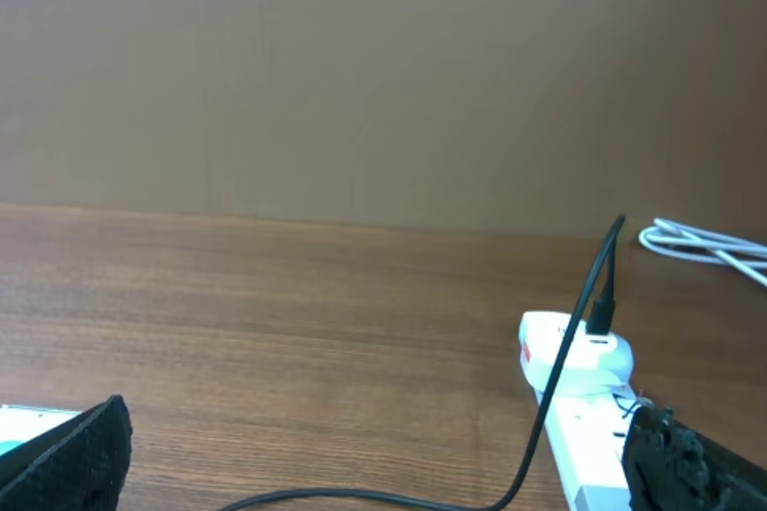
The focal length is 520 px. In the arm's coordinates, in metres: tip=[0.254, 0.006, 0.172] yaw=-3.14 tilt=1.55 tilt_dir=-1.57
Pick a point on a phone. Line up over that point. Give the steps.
Phone: pixel (13, 424)
Going straight down, the gripper lands: below the picture
Error right in the picture ≈ -0.217 m
Error up in the picture ≈ 0.162 m
Picture right, in the arm's axes = (cos(yaw), sin(yaw)) = (cos(-3.14), sin(-3.14)) = (-1.000, -0.002)
Picture up, in the arm's axes = (-sin(yaw), cos(yaw)) = (0.002, -1.000)
Move = error right × picture right + error up × picture up = -0.217 × (-1.000, -0.002) + 0.162 × (0.002, -1.000) = (0.217, -0.162) m
Target = tip + move = (0.254, 0.006) + (0.217, -0.162) = (0.471, -0.156) m
Distance to move = √(0.217² + (-0.162)²) = 0.271 m
Lined up before the move (within 0.02 m)? 0.271 ≥ 0.02, so no
